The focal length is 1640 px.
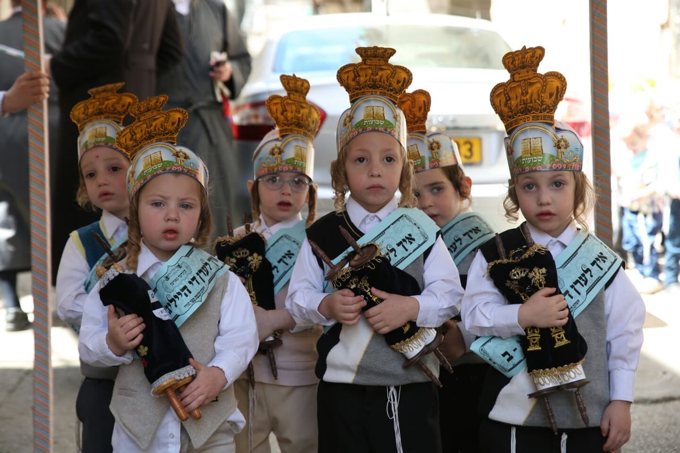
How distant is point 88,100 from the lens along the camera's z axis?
6473 millimetres

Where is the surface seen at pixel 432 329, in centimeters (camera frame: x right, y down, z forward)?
(30, 33, 527)

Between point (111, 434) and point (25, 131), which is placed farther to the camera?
point (25, 131)

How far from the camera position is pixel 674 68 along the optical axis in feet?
49.4

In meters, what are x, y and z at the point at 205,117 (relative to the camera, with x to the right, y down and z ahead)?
(-0.86, -0.70, 10.48)

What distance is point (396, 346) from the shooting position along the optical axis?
516 cm

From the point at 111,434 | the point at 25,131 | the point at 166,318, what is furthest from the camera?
the point at 25,131

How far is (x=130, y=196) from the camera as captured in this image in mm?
5254

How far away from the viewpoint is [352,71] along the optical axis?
565 cm

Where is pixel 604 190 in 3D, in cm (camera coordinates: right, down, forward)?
(93, -13, 576)

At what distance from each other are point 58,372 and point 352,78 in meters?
4.63

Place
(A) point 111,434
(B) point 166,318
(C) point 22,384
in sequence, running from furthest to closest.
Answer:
(C) point 22,384 > (A) point 111,434 > (B) point 166,318

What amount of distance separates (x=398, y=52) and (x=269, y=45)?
1.32 m

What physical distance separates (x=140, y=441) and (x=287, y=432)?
1402mm

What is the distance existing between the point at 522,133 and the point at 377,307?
0.71m

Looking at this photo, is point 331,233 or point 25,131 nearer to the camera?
point 331,233

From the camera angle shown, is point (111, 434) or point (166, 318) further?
point (111, 434)

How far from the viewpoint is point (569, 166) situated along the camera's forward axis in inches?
199

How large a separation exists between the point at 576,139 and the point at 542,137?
141mm

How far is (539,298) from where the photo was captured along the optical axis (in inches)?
188

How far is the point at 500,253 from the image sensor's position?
5.04 m

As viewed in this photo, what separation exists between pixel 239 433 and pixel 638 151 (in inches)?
311

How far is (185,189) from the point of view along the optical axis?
5152 millimetres
